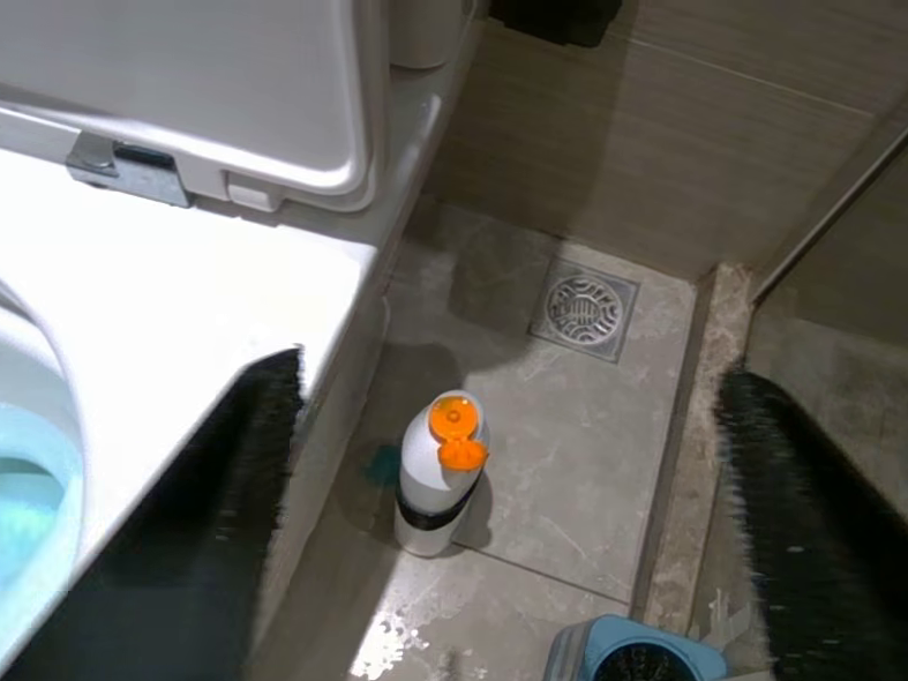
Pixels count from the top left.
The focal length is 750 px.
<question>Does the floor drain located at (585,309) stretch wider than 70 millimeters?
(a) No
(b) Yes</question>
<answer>b</answer>
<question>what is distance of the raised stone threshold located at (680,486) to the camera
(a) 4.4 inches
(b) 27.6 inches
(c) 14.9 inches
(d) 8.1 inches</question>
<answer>b</answer>
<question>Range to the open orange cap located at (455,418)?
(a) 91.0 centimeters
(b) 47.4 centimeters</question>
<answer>b</answer>
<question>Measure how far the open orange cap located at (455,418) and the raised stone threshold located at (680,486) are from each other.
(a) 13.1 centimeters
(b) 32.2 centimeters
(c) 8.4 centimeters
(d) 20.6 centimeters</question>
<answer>b</answer>
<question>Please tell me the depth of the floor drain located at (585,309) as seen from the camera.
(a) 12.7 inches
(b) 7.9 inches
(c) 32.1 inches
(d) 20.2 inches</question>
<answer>c</answer>
